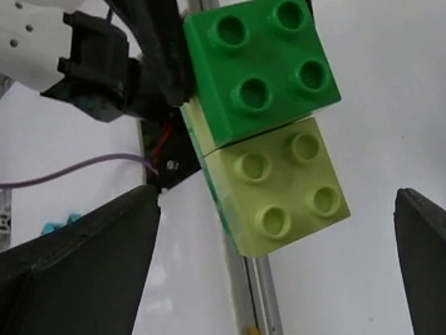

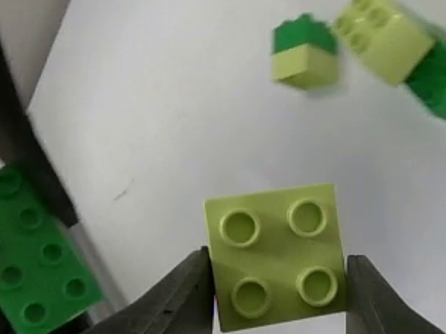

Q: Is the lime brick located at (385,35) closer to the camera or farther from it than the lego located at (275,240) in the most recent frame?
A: farther
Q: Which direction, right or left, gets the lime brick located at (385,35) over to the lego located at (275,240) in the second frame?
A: left
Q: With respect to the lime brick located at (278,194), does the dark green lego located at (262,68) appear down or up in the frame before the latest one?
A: up
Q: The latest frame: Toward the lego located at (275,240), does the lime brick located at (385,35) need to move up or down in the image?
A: down
